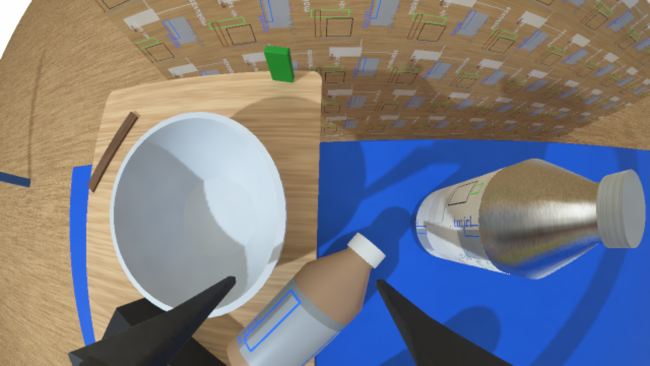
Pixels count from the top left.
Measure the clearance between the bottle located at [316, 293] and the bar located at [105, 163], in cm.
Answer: 24.6 cm
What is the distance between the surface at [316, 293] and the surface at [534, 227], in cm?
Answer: 14.2 cm
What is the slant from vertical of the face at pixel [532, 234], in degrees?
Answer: 27 deg
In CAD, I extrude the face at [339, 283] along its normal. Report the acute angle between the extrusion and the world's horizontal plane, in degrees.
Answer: 60 deg
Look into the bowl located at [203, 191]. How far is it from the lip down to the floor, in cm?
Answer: 6.9 cm
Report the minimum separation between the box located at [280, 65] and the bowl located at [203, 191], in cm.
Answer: 7.5 cm
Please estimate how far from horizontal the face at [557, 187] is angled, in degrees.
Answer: 63 deg
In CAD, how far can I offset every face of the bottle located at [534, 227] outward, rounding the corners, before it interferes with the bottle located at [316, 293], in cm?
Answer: 3.8 cm
